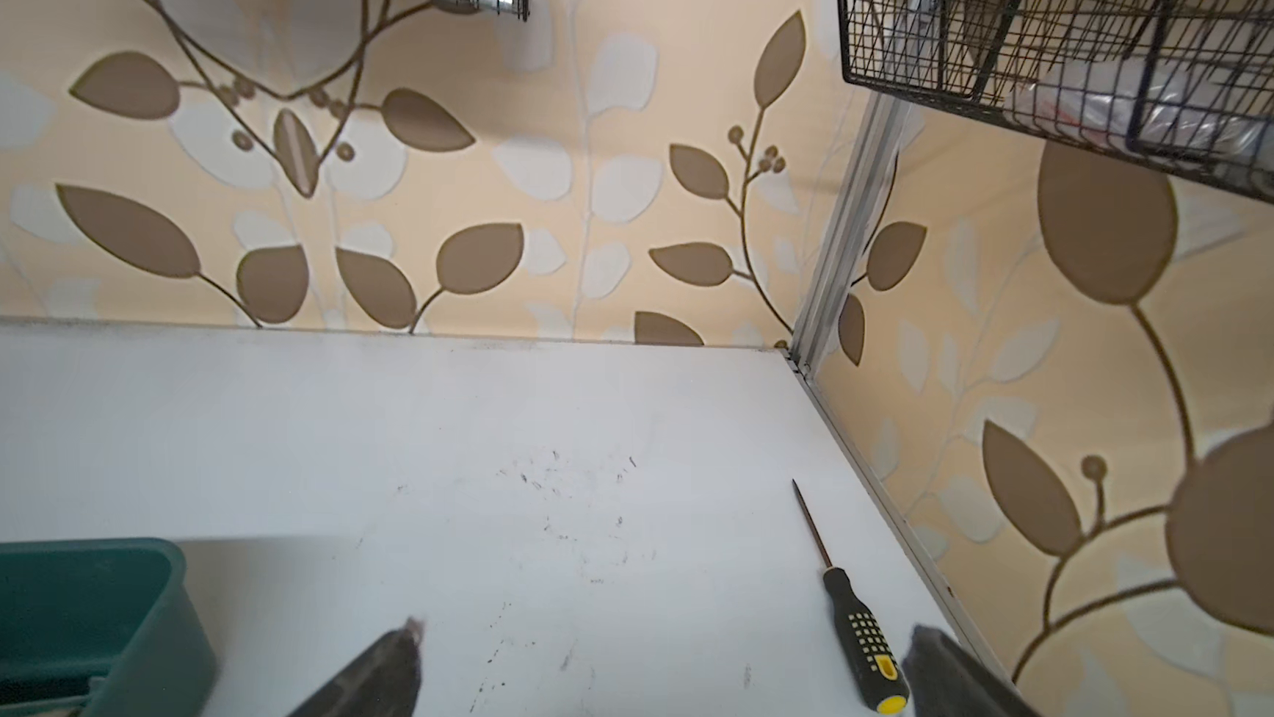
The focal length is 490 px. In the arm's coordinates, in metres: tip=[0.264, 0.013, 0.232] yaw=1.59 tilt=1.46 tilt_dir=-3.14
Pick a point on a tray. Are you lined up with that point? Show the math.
Tray: at (139, 704)
Going straight down, the gripper lands: below the picture
Error right in the picture ≈ -0.207 m
Error up in the picture ≈ 0.061 m
Picture right, in the arm's axes = (cos(yaw), sin(yaw)) = (cos(1.59), sin(1.59)) = (-0.019, 1.000)
Picture up, in the arm's axes = (-sin(yaw), cos(yaw)) = (-1.000, -0.019)
Move = error right × picture right + error up × picture up = -0.207 × (-0.019, 1.000) + 0.061 × (-1.000, -0.019) = (-0.057, -0.208) m
Target = tip + move = (0.264, 0.013) + (-0.057, -0.208) = (0.207, -0.195) m
Distance to move = √((-0.057)² + (-0.208)²) = 0.216 m
Lined up (within 0.02 m)? 0.216 ≥ 0.02, so no
